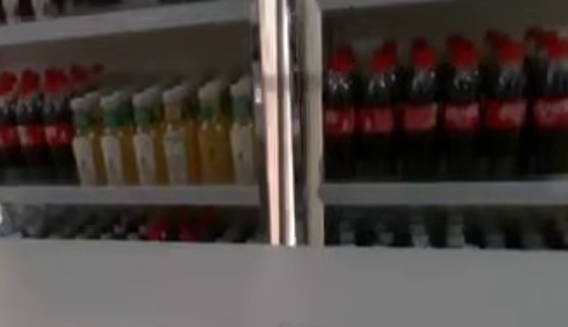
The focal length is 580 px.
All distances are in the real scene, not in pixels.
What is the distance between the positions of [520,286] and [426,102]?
23.68 inches

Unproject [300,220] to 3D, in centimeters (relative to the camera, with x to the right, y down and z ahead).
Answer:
(2.8, 11.1, 111.7)

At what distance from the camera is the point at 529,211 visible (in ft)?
4.266

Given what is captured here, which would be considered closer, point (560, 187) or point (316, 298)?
point (316, 298)

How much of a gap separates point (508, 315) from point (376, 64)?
701 millimetres

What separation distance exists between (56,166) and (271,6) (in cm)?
61.8

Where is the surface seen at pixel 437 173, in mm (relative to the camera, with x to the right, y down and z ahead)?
(276, 23, 1117)

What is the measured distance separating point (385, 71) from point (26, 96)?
765 millimetres

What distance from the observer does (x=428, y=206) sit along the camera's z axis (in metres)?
1.314

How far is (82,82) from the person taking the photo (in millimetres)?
1322

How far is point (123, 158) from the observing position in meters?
1.209

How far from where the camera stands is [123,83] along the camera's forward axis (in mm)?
1413

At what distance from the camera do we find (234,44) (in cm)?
147.8

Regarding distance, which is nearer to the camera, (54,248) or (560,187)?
(54,248)

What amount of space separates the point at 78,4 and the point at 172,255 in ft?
2.629

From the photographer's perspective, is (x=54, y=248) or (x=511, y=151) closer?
(x=54, y=248)

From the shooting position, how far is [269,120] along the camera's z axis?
101.3 cm

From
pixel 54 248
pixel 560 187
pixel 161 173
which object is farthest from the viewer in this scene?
pixel 161 173

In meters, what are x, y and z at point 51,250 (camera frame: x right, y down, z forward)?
(-0.283, 0.104, 0.659)

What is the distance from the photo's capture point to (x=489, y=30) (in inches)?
50.96

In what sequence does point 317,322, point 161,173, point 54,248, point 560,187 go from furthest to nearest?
point 161,173 > point 560,187 > point 54,248 > point 317,322

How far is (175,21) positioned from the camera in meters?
1.130

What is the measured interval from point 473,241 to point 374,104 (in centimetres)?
35.1
